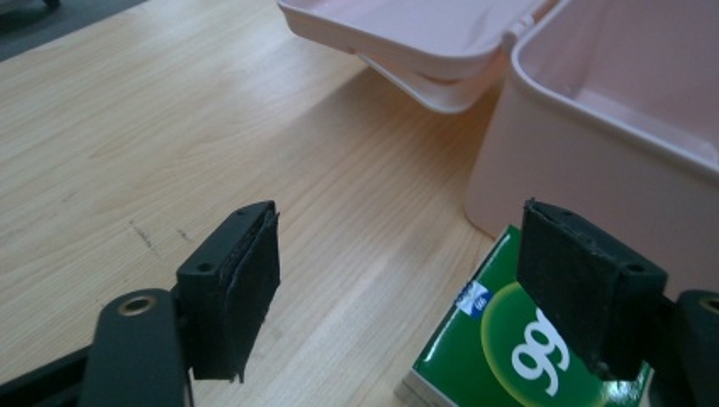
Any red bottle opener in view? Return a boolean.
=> False
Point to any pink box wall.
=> column 594, row 160
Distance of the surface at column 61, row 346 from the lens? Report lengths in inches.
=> Somewhere near 9.2 in.
